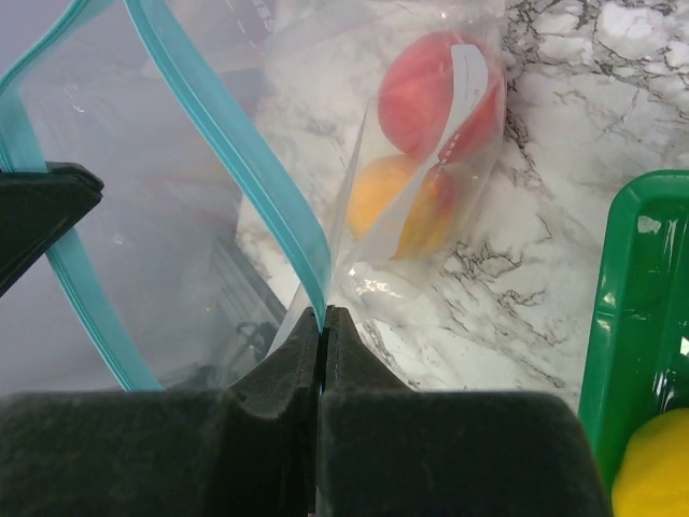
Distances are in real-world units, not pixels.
Between the spot at (539, 375) and the spot at (574, 110), the distance is 16.8 cm.
The estimated depth of the spot at (522, 278) from the camera is 28.2 cm.
Checking the spot at (257, 379) against the spot at (539, 375), the one with less depth is the spot at (257, 379).
Of the spot at (645, 499) and the spot at (568, 361), the one with the larger depth is the spot at (568, 361).
Along the camera's viewing axis, the spot at (517, 364) is 29.2 cm out.
